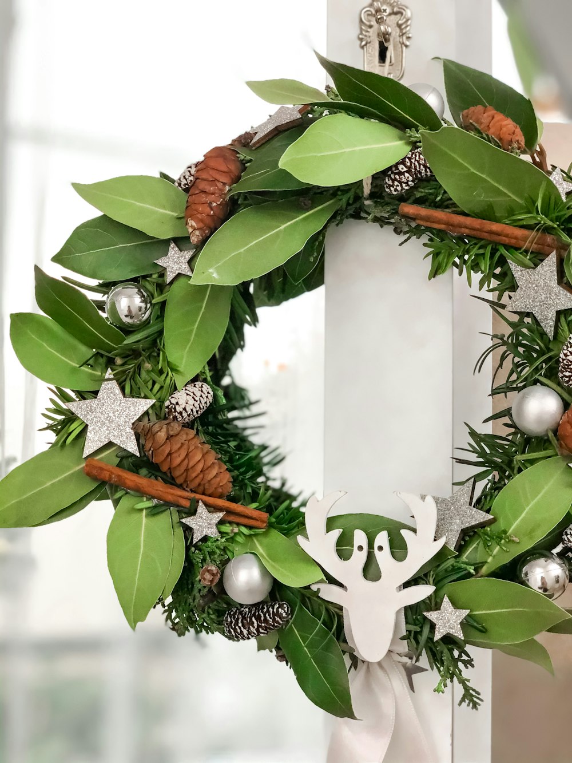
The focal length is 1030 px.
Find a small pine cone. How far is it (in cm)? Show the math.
Location: (185, 458)
Edge pixels: (139, 422), (229, 492)
Size in pixels = √((229 - 139)² + (492 - 422)²) = 114 px
Real size ≈ 5.5 cm
Depth = focal length × real size / size in pixels = 1030 × 5.5 / 114 = 49.7 cm
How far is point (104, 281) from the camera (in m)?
0.528
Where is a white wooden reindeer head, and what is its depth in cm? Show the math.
Location: (362, 591)
Edge pixels: (342, 492), (372, 661)
Size in pixels = √((372 - 342)² + (661 - 492)²) = 172 px
Real size ≈ 8.1 cm
Depth = focal length × real size / size in pixels = 1030 × 8.1 / 172 = 48.5 cm
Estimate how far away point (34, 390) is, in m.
0.616
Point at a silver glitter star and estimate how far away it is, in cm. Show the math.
Location: (110, 416)
Edge pixels: (84, 458), (110, 369)
Size in pixels = √((110 - 84)² + (458 - 369)²) = 93 px
Real size ≈ 4.5 cm
Depth = focal length × real size / size in pixels = 1030 × 4.5 / 93 = 49.8 cm
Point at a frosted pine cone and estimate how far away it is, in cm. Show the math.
Location: (255, 620)
Edge pixels: (224, 628), (290, 611)
Size in pixels = √((290 - 224)² + (628 - 611)²) = 68 px
Real size ≈ 3.3 cm
Depth = focal length × real size / size in pixels = 1030 × 3.3 / 68 = 50.0 cm
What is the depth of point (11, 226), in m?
0.616
